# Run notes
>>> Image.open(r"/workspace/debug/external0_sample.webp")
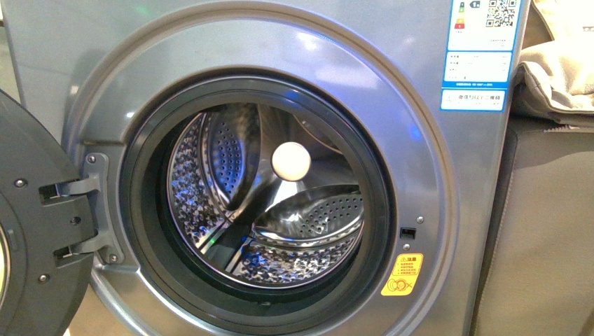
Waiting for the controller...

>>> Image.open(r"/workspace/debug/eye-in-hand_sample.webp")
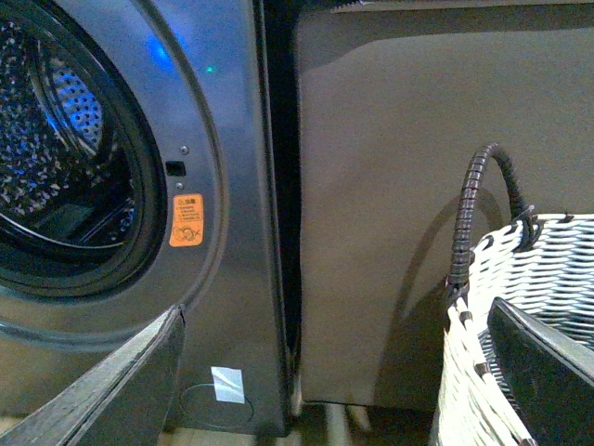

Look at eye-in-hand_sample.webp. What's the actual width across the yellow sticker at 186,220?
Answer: 1.3 inches.
